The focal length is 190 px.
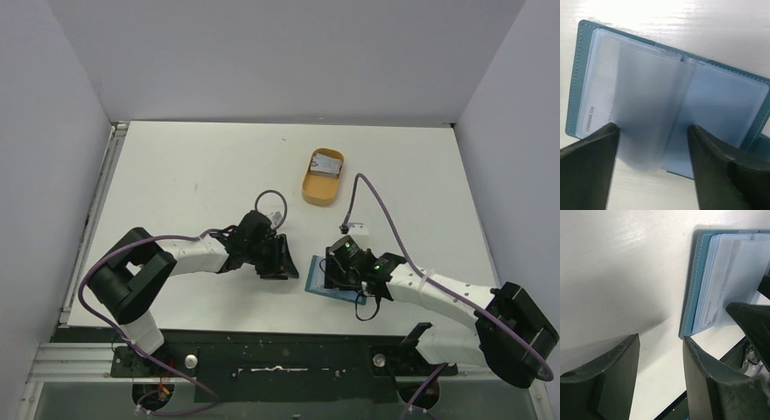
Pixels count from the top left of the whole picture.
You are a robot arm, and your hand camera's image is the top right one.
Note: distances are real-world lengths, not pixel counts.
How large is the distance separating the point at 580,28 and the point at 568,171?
0.400ft

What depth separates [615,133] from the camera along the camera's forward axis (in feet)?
0.452

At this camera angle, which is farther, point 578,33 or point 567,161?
point 578,33

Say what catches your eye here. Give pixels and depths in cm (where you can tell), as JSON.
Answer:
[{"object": "credit card", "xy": [599, 98], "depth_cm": 15.3}, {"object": "card holder", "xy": [730, 100], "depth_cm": 14.5}, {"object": "clear pocket leaf", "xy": [647, 109]}]

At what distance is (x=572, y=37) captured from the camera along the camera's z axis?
0.150 meters

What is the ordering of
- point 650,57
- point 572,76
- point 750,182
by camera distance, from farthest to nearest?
point 572,76
point 650,57
point 750,182

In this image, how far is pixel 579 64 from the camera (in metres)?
0.155

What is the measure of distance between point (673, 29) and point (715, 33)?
0.031m

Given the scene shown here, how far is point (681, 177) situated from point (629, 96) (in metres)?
0.095

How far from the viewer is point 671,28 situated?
141 mm

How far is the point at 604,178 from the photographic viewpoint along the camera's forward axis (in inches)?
4.40

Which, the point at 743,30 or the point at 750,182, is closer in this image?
the point at 750,182

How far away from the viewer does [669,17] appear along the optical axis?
13.9 centimetres

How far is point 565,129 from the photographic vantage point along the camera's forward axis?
17.7 cm

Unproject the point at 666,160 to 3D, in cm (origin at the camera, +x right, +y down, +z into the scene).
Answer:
(0.1, 4.9, 16.7)

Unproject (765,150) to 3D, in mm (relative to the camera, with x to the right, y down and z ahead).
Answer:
(79, 36, 152)

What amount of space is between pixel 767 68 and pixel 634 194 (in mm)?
170

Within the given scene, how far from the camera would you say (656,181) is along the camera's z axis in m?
0.186
